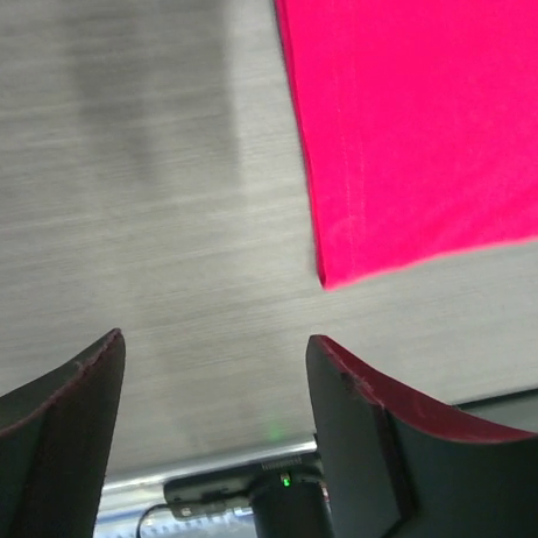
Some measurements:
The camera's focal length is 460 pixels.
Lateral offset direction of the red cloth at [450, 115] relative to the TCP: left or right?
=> I'd say right.
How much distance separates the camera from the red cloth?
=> About 7.1 inches.
